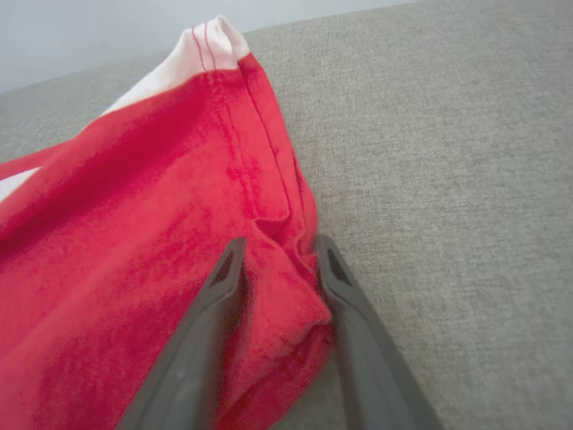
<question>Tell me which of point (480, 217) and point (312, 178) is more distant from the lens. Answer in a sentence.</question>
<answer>Point (312, 178) is further away.</answer>
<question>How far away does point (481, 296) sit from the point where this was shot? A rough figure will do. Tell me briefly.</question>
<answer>About 0.08 metres.</answer>
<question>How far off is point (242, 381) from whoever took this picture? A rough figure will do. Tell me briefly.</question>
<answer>0.08 metres or so.</answer>
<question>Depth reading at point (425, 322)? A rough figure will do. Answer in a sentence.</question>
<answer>It's roughly 0.08 metres from the lens.</answer>
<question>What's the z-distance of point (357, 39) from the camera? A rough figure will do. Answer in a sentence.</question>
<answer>Its depth is about 0.19 metres.</answer>
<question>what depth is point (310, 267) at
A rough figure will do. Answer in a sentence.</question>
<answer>The camera is 0.10 metres from point (310, 267).</answer>
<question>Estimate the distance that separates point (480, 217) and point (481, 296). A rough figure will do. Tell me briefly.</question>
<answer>Roughly 0.03 metres.</answer>
